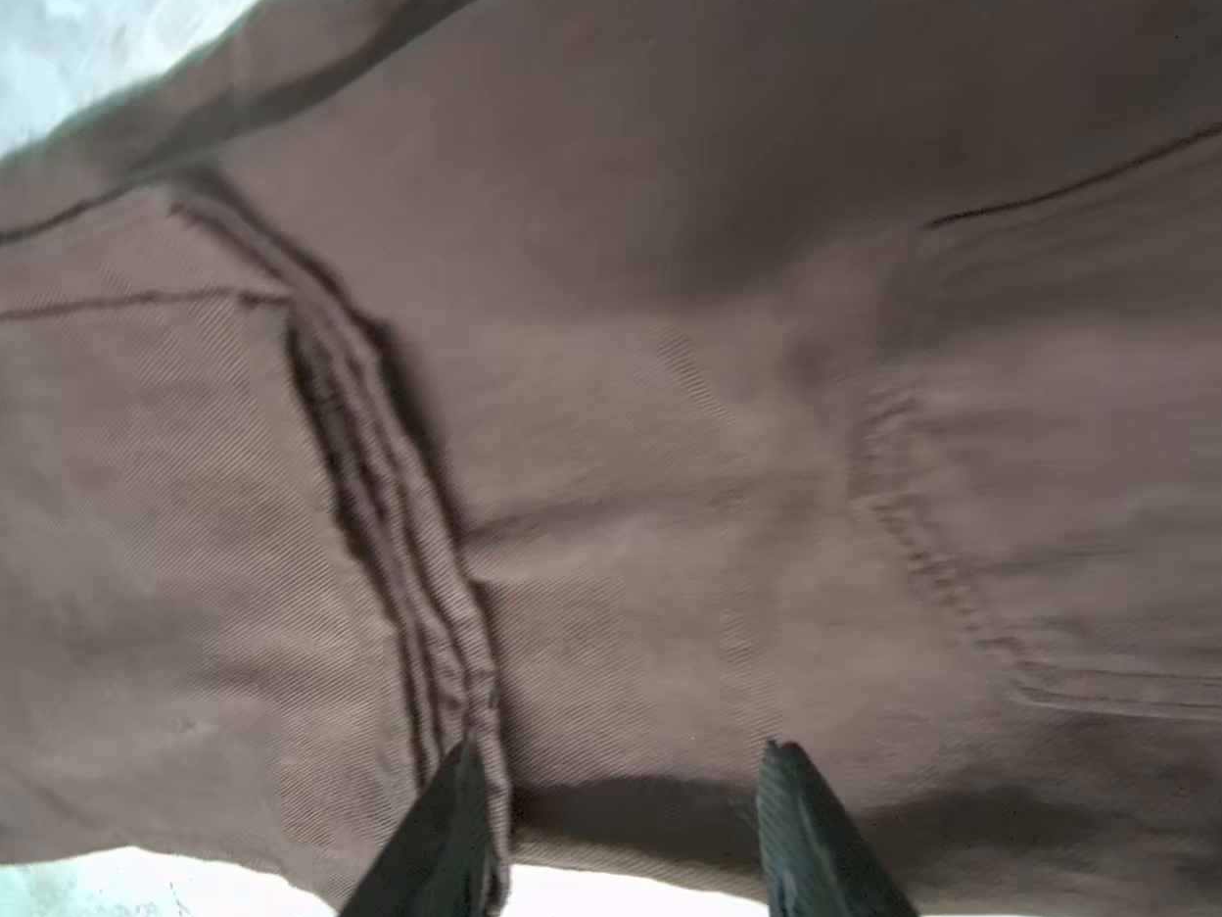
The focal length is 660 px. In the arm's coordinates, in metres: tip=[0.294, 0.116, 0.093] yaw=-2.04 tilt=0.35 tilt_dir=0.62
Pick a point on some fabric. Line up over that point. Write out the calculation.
Fabric: at (610, 368)
Where the gripper would land: (706, 530)
Gap right in the picture ~ -0.024 m
Gap up in the picture ~ 0.037 m
Picture right, in the arm's axes = (cos(yaw), sin(yaw)) = (cos(-2.04), sin(-2.04)) = (-0.452, -0.892)
Picture up, in the arm's axes = (-sin(yaw), cos(yaw)) = (0.892, -0.452)
Move = gap right * picture right + gap up * picture up = -0.024 * (-0.452, -0.892) + 0.037 * (0.892, -0.452) = (0.044, 0.005) m
New position = tip + move = (0.294, 0.116) + (0.044, 0.005) = (0.338, 0.121) m
Length of the move = sqrt(0.044**2 + 0.005**2) = 0.044 m
Already lined up (within 0.02 m)? 0.044 >= 0.02, so no
